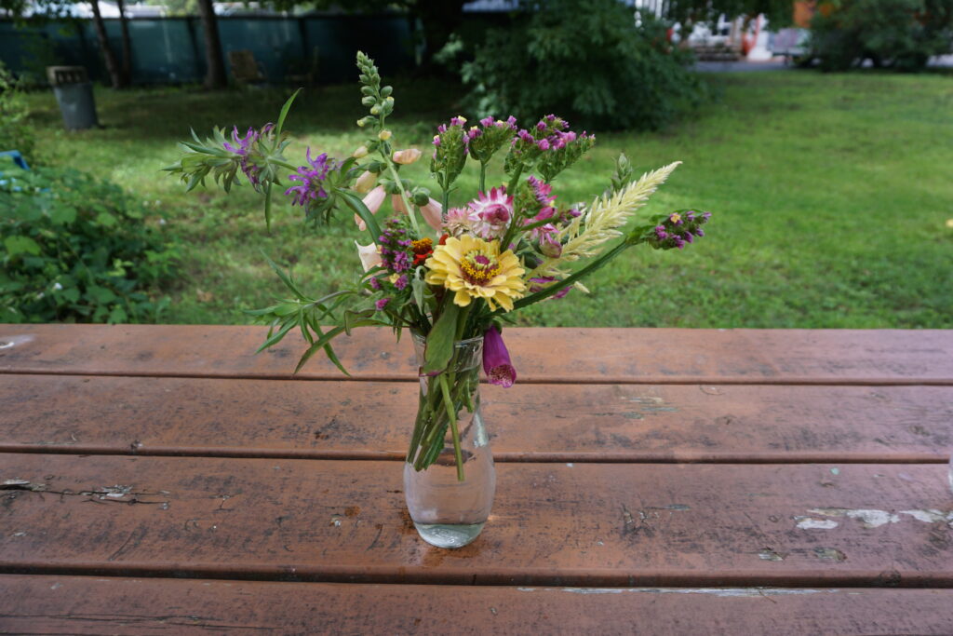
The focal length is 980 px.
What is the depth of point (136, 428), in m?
1.115
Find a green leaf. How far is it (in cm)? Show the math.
Position in the image: (441, 340)
Endpoints: (430, 372), (451, 300)
Apparent size = sqrt((451 - 430)**2 + (372 - 300)**2) = 75 px
Real size ~ 6.1 cm
Depth = focal length * real size / apparent size = 980 * 6.1 / 75 = 79.7 cm
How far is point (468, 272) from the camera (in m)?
0.754
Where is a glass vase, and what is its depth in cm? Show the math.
Position in the image: (449, 453)
Endpoints: (446, 547), (458, 343)
Apparent size = sqrt((458 - 446)**2 + (547 - 343)**2) = 204 px
Real size ~ 18.2 cm
Depth = focal length * real size / apparent size = 980 * 18.2 / 204 = 87.4 cm
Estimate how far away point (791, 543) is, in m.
0.929
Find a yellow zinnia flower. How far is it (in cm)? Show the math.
Position in the image: (476, 272)
Endpoints: (428, 259), (525, 287)
Apparent size = sqrt((525 - 428)**2 + (287 - 259)**2) = 101 px
Real size ~ 7.8 cm
Depth = focal length * real size / apparent size = 980 * 7.8 / 101 = 75.7 cm
